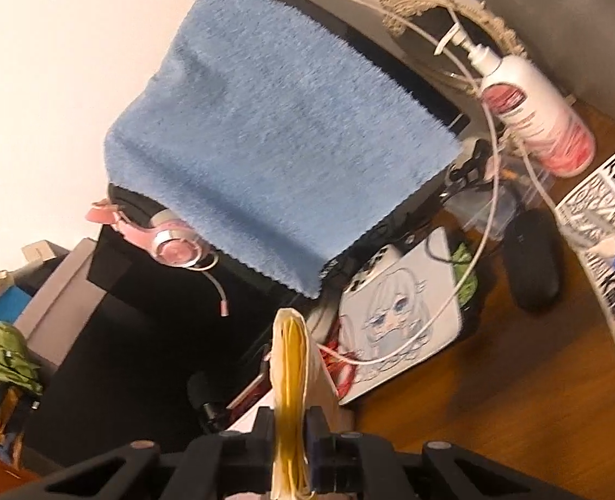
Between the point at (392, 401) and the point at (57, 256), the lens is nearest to the point at (392, 401).
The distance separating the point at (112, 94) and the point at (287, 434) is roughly seventy-one centimetres.
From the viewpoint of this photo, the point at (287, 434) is eleven centimetres away.
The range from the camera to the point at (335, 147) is fifty-one centimetres.
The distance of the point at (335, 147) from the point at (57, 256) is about seventy centimetres.
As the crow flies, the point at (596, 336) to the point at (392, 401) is twenty-six centimetres.
